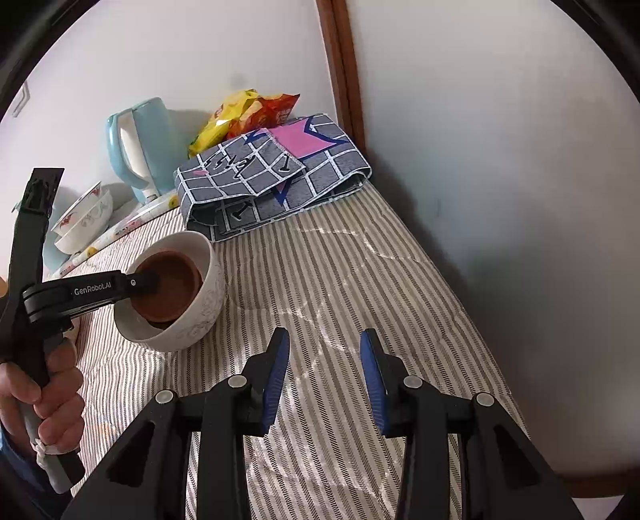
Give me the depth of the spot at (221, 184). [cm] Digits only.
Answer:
29.4
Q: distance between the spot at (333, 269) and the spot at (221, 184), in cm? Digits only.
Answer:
19.4
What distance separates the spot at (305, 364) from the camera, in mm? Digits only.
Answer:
185
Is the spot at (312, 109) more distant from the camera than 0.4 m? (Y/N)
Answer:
Y
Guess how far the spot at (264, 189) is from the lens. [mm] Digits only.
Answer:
289
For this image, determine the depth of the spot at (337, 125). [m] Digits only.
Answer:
0.329
